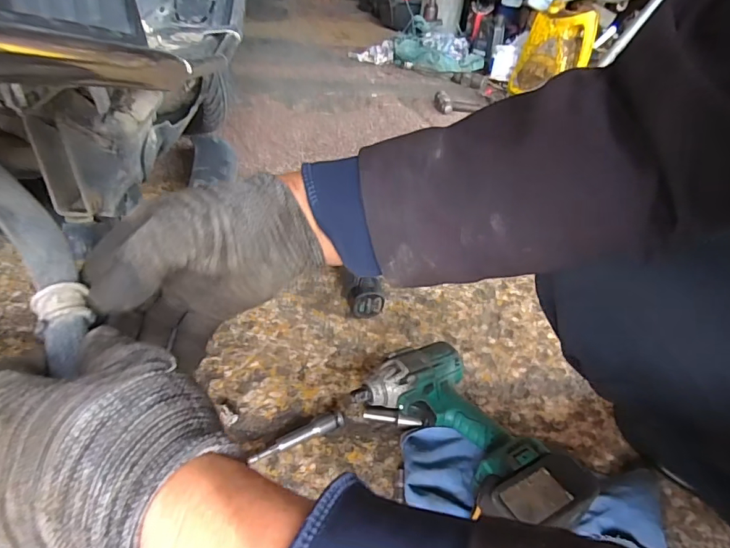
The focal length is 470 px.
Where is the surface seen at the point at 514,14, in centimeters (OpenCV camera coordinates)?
(60.5, -104.7, 187.4)

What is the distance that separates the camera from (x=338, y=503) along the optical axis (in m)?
0.156

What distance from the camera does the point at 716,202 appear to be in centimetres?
22.8

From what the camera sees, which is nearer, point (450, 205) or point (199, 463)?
point (199, 463)

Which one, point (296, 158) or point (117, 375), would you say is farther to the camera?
point (296, 158)

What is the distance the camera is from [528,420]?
0.574 metres

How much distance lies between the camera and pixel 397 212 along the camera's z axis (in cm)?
25.7

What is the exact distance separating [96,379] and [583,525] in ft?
1.555

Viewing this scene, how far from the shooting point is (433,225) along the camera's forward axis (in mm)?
259

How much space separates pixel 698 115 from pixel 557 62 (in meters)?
1.500

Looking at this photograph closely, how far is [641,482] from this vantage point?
48.6 cm

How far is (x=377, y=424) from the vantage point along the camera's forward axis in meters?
0.546

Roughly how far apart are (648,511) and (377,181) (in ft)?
1.432

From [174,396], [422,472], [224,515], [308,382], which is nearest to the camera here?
[224,515]

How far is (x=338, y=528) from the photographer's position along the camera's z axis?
147 mm

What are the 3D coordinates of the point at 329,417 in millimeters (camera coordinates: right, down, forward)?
(-40, 162, 528)

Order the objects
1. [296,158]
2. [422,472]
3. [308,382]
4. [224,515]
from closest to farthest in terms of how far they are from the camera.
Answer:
[224,515]
[422,472]
[308,382]
[296,158]

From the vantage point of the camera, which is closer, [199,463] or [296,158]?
[199,463]

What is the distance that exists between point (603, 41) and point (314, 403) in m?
1.577

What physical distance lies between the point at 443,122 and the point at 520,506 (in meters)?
1.232

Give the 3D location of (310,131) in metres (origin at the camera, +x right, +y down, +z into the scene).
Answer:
(-0.144, -0.382, 1.245)

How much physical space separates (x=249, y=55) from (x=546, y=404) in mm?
1571

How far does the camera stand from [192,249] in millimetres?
230
